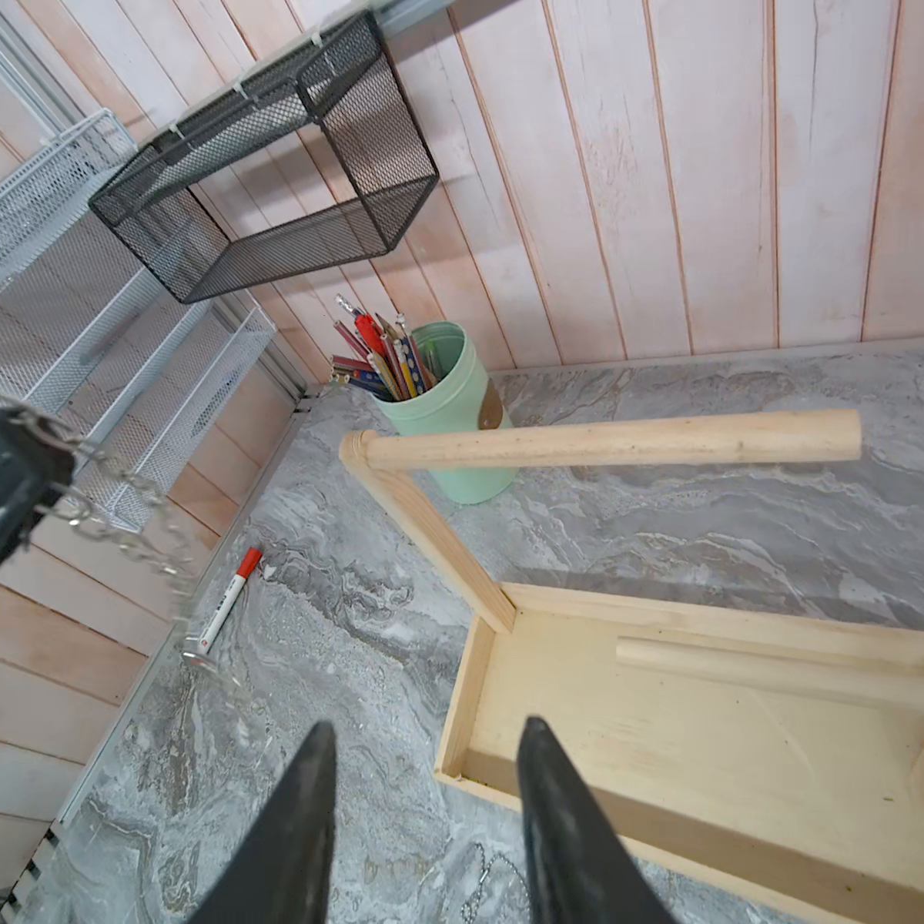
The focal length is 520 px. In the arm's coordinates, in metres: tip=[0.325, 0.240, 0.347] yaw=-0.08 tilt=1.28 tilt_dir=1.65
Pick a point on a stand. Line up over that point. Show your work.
Stand: pixel (683, 721)
Where the gripper would land: (699, 922)
Gap right in the picture ≈ 0.023 m (as if seen from straight overhead; perspective puts the point's pixel left of the landing spot)
Gap up in the picture ≈ 0.101 m
Picture right, in the arm's axes = (cos(yaw), sin(yaw)) = (cos(-0.08), sin(-0.08)) = (0.997, -0.080)
Picture up, in the arm's axes = (-sin(yaw), cos(yaw)) = (0.080, 0.997)
Move = gap right * picture right + gap up * picture up = 0.023 * (0.997, -0.080) + 0.101 * (0.080, 0.997) = (0.031, 0.099) m
New position = tip + move = (0.325, 0.240) + (0.031, 0.099) = (0.356, 0.339) m
Distance to move = sqrt(0.031^2 + 0.099^2) = 0.104 m
Lined up before the move (within 0.02 m)? 0.104 >= 0.02, so no
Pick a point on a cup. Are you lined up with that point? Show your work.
Cup: pixel (460, 417)
Where the gripper would land: (699, 922)
Gap right in the picture ≈ -0.085 m
Gap up in the picture ≈ 0.332 m
Picture right, in the arm's axes = (cos(yaw), sin(yaw)) = (cos(-0.08), sin(-0.08)) = (0.997, -0.080)
Picture up, in the arm's axes = (-sin(yaw), cos(yaw)) = (0.080, 0.997)
Move = gap right * picture right + gap up * picture up = -0.085 * (0.997, -0.080) + 0.332 * (0.080, 0.997) = (-0.058, 0.338) m
New position = tip + move = (0.325, 0.240) + (-0.058, 0.338) = (0.267, 0.578) m
Distance to move = sqrt((-0.058)^2 + 0.338^2) = 0.343 m
Lined up (within 0.02 m)? 0.343 >= 0.02, so no
